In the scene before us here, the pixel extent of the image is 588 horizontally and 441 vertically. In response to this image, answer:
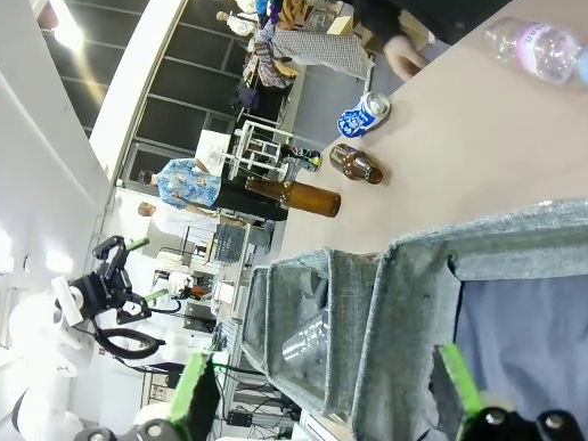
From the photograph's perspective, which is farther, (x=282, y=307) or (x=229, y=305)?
(x=229, y=305)

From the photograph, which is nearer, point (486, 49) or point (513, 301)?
point (513, 301)

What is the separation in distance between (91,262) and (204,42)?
3.94m

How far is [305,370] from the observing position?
0.73m

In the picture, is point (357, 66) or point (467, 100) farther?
point (357, 66)

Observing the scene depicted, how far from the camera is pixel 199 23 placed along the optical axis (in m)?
6.36

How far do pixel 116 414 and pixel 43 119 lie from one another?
167.58 inches

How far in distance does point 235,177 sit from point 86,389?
3747 mm

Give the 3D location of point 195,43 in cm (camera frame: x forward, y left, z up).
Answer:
(631.1, 166.3, 294.7)

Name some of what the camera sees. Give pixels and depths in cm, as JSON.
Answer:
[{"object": "basket", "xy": [401, 346], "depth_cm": 41.9}]

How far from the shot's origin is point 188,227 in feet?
17.04

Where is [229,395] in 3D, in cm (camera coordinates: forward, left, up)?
(227.5, 39.3, -103.9)

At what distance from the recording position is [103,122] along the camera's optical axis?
553.7 centimetres

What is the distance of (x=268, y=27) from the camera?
2584 millimetres

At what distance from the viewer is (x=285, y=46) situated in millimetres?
2655

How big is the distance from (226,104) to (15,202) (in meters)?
4.09

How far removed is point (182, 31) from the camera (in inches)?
246.63

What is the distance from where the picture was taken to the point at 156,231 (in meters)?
5.70
